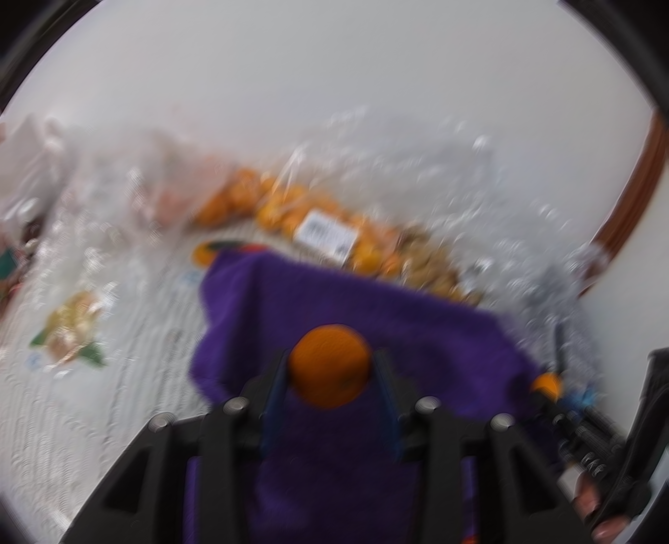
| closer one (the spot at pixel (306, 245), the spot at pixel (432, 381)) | the spot at pixel (432, 381) |
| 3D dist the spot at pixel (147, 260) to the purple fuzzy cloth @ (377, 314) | 20.4 cm |
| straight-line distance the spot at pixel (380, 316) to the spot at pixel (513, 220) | 20.4 cm |
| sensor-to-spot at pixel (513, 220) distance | 24.0 cm |
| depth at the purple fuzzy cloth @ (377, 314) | 22.2 cm |
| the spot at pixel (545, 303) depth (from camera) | 25.1 cm |
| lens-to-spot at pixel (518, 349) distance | 23.6 cm |
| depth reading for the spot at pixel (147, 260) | 17.4 cm |
